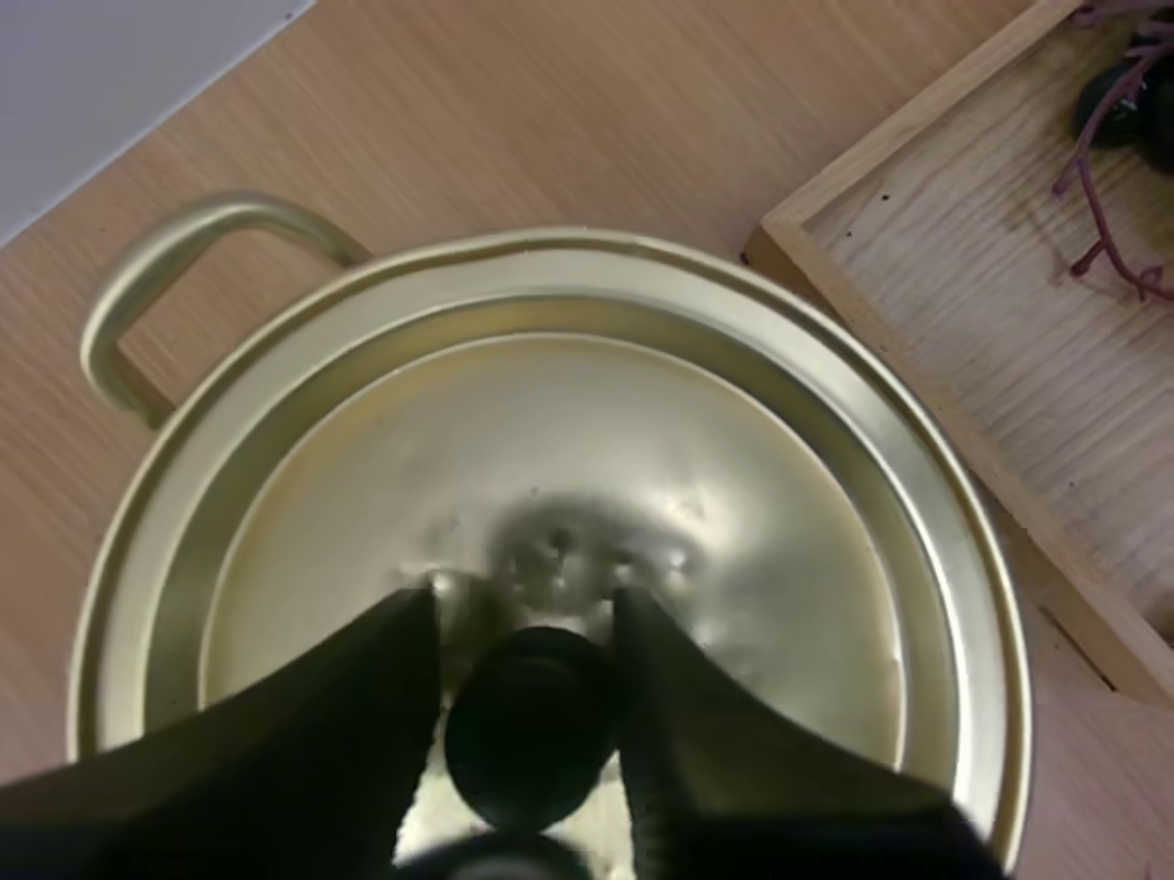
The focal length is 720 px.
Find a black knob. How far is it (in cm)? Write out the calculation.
Position in the image: (534, 725)
Endpoints: (476, 813), (592, 645)
Apparent size = sqrt((592 - 476)**2 + (813 - 645)**2) = 204 px
True size ~ 3.1 cm
Depth = focal length * true size / apparent size = 720 * 3.1 / 204 = 10.9 cm
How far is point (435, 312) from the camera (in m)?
0.136
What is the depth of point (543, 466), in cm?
13.8
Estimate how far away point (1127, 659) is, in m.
0.176
